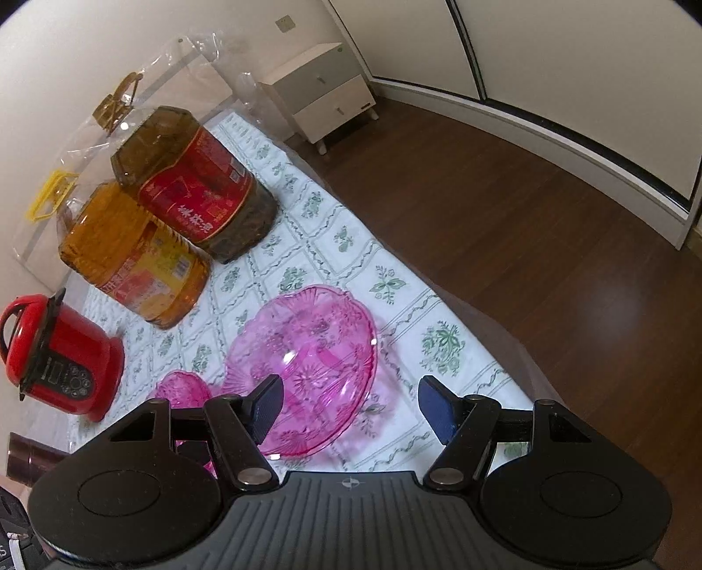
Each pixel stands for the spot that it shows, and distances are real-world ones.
How far is pixel (409, 90) to pixel (263, 197)?
Answer: 52.0 in
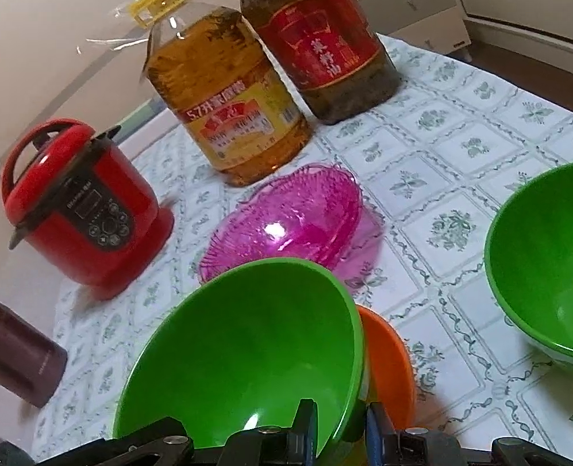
How far is pixel (175, 45) to pixel (110, 94)?
Answer: 56.4 in
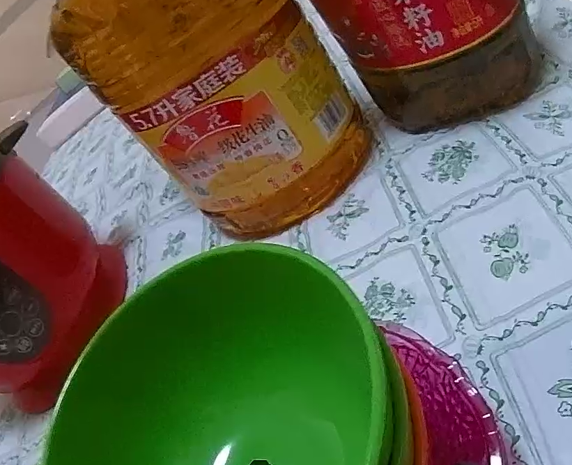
How far is pixel (171, 186) to pixel (515, 376)?
Answer: 17.5 in
